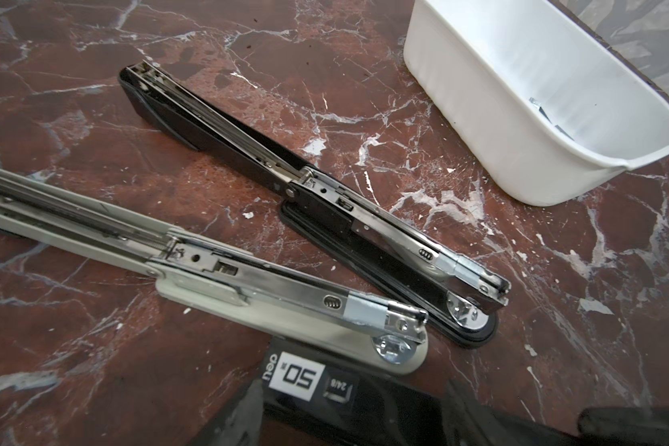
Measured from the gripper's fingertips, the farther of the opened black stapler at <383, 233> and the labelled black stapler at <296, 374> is the opened black stapler.
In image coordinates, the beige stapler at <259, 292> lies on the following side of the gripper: left.
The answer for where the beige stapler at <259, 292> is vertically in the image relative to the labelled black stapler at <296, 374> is up.
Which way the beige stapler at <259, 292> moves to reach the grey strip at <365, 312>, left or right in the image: right.
